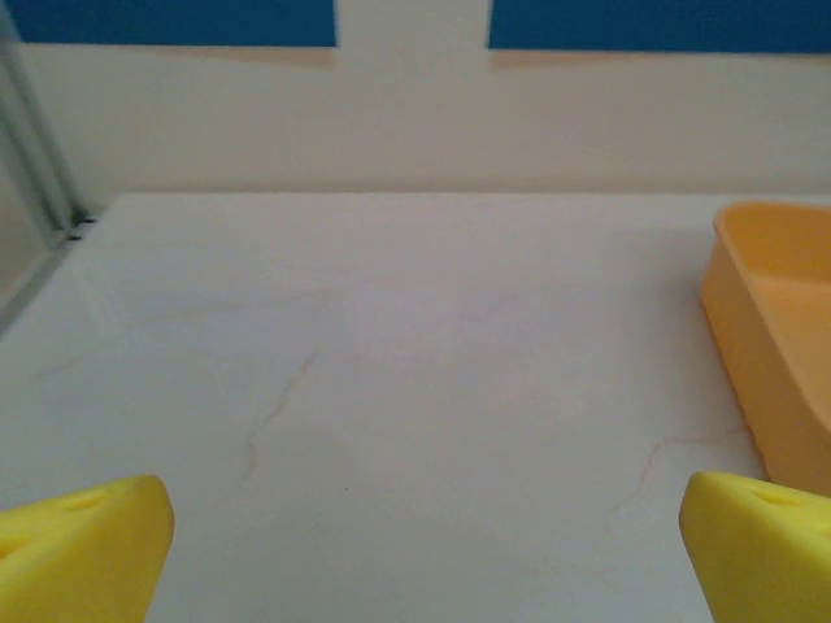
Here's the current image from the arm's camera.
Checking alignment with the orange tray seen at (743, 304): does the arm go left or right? right
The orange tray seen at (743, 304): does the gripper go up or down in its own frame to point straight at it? down
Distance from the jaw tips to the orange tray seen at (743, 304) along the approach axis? 0.196 m
